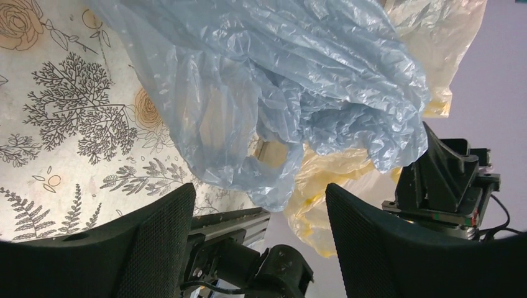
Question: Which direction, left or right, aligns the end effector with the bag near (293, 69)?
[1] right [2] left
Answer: 1

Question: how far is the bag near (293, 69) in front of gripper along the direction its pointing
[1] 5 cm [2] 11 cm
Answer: 1

